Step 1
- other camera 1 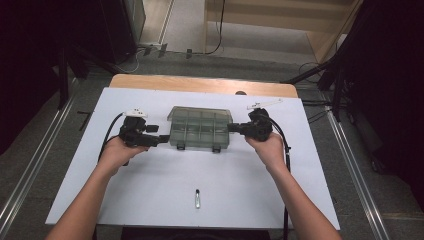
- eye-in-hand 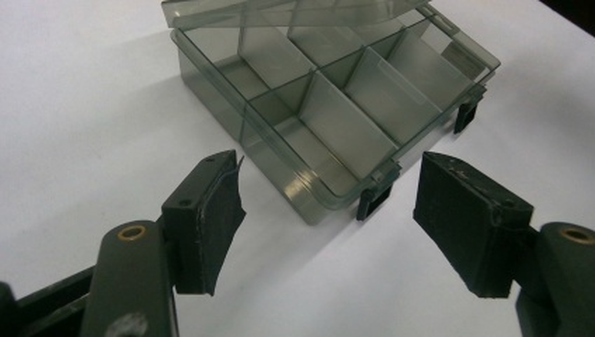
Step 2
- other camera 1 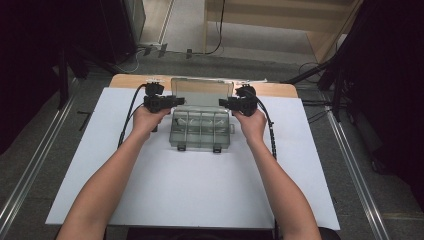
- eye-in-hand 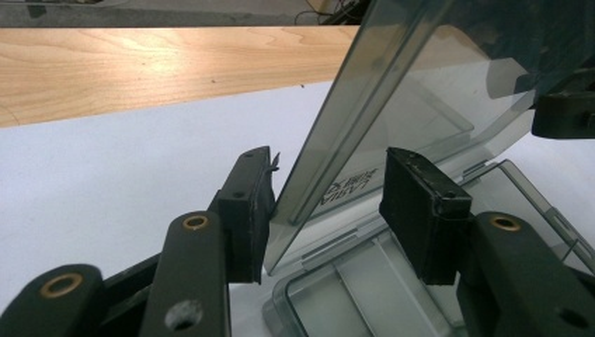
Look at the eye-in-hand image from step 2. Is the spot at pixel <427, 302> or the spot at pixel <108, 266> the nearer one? spot at pixel <108, 266>
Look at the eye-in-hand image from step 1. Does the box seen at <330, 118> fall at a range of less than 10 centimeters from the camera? No
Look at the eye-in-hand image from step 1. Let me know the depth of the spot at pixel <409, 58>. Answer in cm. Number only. 22.8
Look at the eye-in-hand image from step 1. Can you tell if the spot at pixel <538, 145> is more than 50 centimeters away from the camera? No
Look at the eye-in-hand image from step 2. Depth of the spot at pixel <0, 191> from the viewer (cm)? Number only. 13.2
